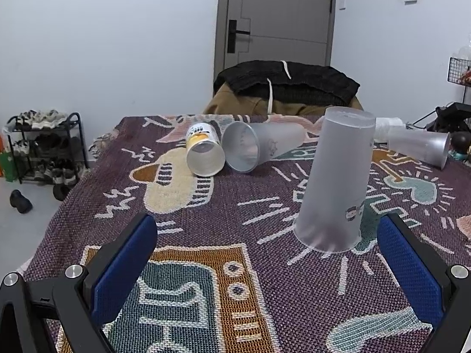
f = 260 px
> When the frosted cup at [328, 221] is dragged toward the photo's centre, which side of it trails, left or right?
Right
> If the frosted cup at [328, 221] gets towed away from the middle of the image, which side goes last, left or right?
Left
